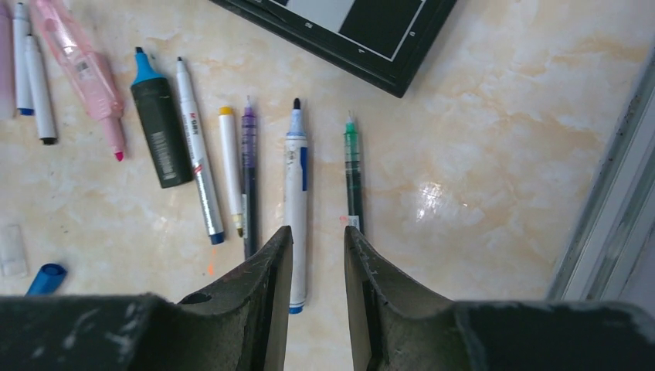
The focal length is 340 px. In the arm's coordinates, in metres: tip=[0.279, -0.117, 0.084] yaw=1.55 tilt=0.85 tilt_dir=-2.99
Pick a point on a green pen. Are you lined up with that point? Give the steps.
Green pen: pixel (353, 170)
Where the gripper would land if lowered vertically: (341, 215)
Gap right in the image ~ 0.008 m
Gap up in the image ~ 0.030 m
Image right, in the arm's axes = (cos(yaw), sin(yaw)) = (cos(1.55), sin(1.55)) = (0.021, 1.000)
Image up, in the arm's axes = (-sin(yaw), cos(yaw)) = (-1.000, 0.021)
Move = gap right * image right + gap up * image up = 0.008 * (0.021, 1.000) + 0.030 * (-1.000, 0.021) = (-0.030, 0.009) m
Target = tip + move = (0.279, -0.117) + (-0.030, 0.009) = (0.249, -0.108) m
Distance to move = sqrt((-0.030)**2 + 0.009**2) = 0.031 m
Lined up (within 0.02 m)? 0.031 >= 0.02, so no
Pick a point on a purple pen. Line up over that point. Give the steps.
Purple pen: pixel (249, 120)
Where the gripper would land if lowered vertically: (341, 215)
Gap right in the image ~ -0.060 m
Gap up in the image ~ 0.063 m
Image right, in the arm's axes = (cos(yaw), sin(yaw)) = (cos(1.55), sin(1.55)) = (0.021, 1.000)
Image up, in the arm's axes = (-sin(yaw), cos(yaw)) = (-1.000, 0.021)
Move = gap right * image right + gap up * image up = -0.060 * (0.021, 1.000) + 0.063 * (-1.000, 0.021) = (-0.064, -0.059) m
Target = tip + move = (0.279, -0.117) + (-0.064, -0.059) = (0.215, -0.176) m
Distance to move = sqrt((-0.064)**2 + (-0.059)**2) = 0.087 m
Lined up before moving (within 0.02 m)? 0.087 >= 0.02, so no
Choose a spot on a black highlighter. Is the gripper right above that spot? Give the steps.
Black highlighter: pixel (151, 88)
Where the gripper would land if lowered vertically: (341, 215)
Gap right in the image ~ -0.129 m
Gap up in the image ~ 0.085 m
Image right, in the arm's axes = (cos(yaw), sin(yaw)) = (cos(1.55), sin(1.55)) = (0.021, 1.000)
Image up, in the arm's axes = (-sin(yaw), cos(yaw)) = (-1.000, 0.021)
Move = gap right * image right + gap up * image up = -0.129 * (0.021, 1.000) + 0.085 * (-1.000, 0.021) = (-0.088, -0.127) m
Target = tip + move = (0.279, -0.117) + (-0.088, -0.127) = (0.191, -0.244) m
Distance to move = sqrt((-0.088)**2 + (-0.127)**2) = 0.155 m
Lined up (within 0.02 m)? 0.155 >= 0.02, so no
